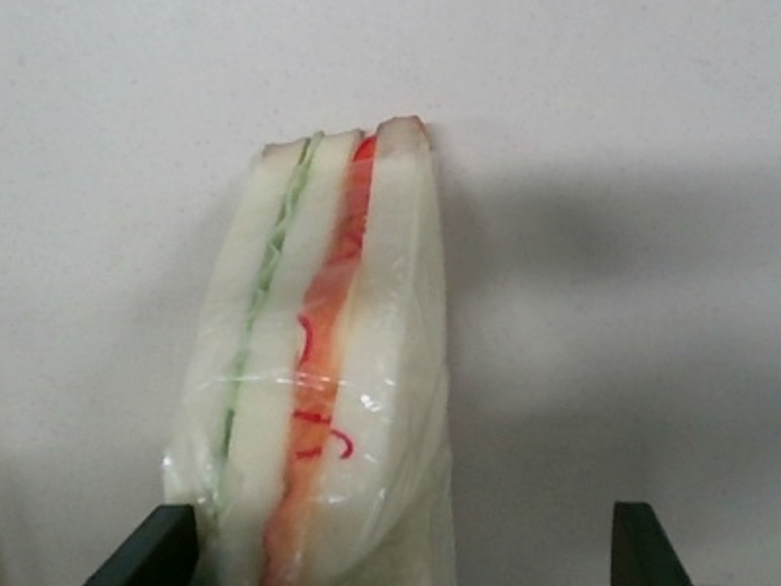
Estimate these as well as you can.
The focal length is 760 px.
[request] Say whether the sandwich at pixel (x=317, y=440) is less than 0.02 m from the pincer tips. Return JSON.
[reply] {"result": false}
